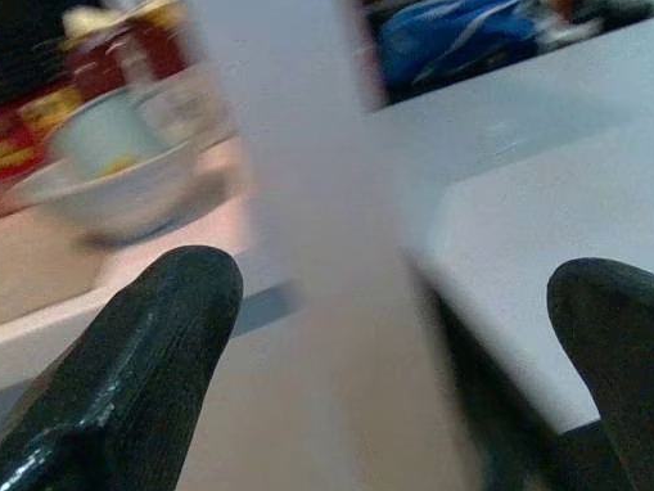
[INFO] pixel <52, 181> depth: 44.5 cm
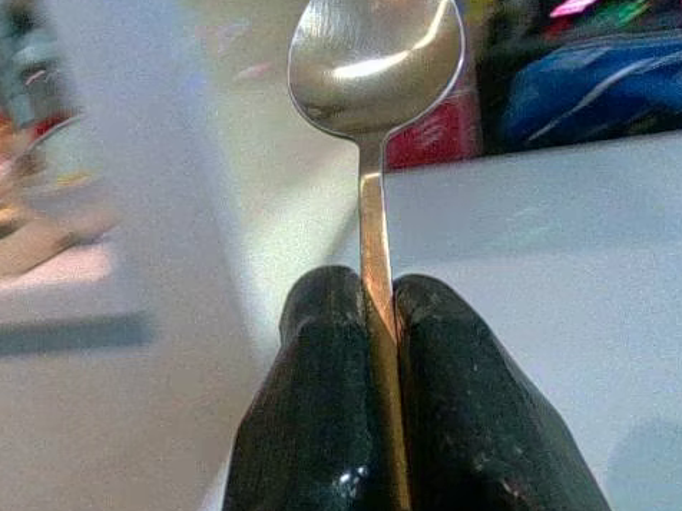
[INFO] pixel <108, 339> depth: 47.3 cm
